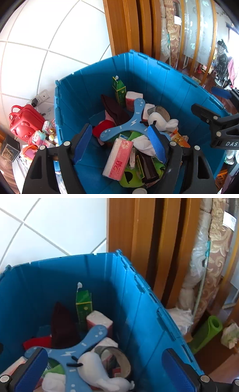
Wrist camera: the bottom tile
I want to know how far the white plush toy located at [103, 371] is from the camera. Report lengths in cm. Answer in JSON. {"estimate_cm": 25.2}
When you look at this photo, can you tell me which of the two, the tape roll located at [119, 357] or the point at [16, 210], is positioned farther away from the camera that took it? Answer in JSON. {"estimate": "point at [16, 210]"}
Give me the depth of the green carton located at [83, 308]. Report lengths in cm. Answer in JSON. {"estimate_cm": 43.8}
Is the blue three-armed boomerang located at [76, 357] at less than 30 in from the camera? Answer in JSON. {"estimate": true}
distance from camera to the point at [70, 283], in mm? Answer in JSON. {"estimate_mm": 460}
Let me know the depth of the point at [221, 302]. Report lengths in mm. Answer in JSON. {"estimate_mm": 987}
